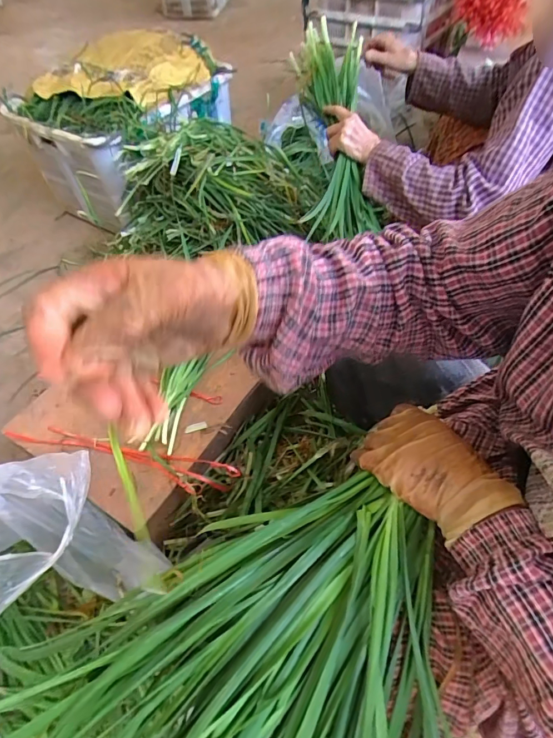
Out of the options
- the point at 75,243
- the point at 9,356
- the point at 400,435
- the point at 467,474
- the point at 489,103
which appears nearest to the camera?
the point at 467,474

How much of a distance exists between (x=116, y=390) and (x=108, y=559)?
1.959 feet

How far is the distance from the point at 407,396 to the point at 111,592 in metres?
0.569

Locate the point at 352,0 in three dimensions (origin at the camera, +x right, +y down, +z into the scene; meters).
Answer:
(0.264, -1.274, 1.442)

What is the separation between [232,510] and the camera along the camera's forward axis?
688 millimetres

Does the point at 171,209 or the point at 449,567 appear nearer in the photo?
the point at 449,567

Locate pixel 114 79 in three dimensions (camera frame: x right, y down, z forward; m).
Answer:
(-0.448, -0.802, 1.168)

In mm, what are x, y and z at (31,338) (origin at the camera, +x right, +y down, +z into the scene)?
(-123, -15, 211)

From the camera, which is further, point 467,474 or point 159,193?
point 159,193

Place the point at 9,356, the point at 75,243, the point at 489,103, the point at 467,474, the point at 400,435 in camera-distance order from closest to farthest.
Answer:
the point at 467,474, the point at 400,435, the point at 489,103, the point at 9,356, the point at 75,243

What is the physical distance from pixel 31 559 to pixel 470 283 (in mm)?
662

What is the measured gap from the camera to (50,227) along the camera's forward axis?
148.0 cm

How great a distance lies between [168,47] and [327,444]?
1290mm

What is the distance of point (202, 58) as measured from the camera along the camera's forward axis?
1321mm

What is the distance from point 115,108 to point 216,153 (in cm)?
40.0

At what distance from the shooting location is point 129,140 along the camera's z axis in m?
1.174

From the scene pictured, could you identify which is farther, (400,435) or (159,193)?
(159,193)

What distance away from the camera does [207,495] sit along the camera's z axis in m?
0.716

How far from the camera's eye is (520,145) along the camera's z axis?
2.097ft

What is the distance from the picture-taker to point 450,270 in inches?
14.09

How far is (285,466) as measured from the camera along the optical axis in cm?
72.4

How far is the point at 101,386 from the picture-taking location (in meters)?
0.213

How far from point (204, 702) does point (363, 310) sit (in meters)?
0.334
